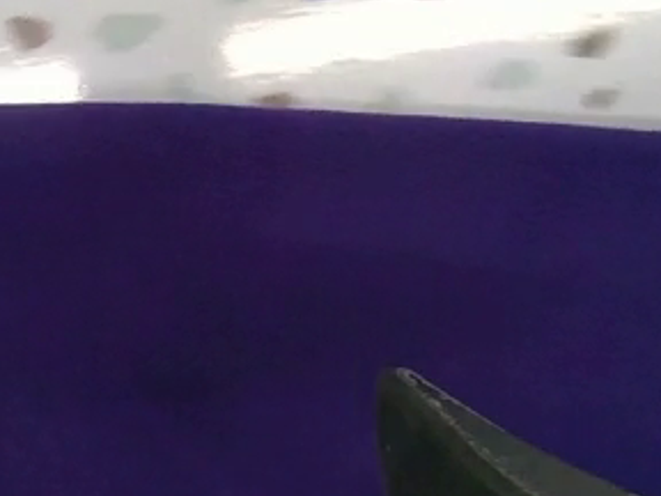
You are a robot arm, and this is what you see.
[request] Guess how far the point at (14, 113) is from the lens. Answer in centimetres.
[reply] 21.8 centimetres
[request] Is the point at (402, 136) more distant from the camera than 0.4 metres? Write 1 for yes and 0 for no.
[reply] 0
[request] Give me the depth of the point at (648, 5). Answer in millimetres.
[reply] 233 millimetres
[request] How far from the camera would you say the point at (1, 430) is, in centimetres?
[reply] 22.4 centimetres
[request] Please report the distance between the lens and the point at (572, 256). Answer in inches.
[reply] 9.2 inches
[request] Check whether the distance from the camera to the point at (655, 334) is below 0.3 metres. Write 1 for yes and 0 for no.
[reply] 1
